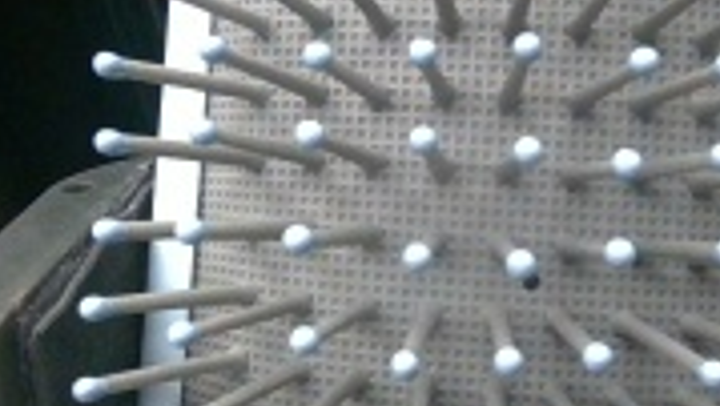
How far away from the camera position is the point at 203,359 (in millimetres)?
94

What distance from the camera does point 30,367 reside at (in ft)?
0.261

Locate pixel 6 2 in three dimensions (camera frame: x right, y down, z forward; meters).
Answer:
(-0.524, -0.301, 1.339)

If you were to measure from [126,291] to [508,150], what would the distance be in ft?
0.141

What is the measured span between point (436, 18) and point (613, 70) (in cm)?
1.9

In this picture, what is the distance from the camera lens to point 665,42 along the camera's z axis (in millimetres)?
89

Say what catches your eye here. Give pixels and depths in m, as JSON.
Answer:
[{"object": "brush", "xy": [520, 231], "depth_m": 0.092}]

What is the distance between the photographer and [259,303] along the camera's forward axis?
0.096 m

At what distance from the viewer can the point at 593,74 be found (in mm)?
90

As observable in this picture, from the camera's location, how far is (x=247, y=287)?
0.096 metres

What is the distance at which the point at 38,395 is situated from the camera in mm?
80

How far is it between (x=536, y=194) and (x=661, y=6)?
2.3cm

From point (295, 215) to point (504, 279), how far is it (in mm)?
24

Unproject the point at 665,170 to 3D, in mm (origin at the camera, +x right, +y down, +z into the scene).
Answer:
(29, -3, 81)

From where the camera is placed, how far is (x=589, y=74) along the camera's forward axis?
90mm
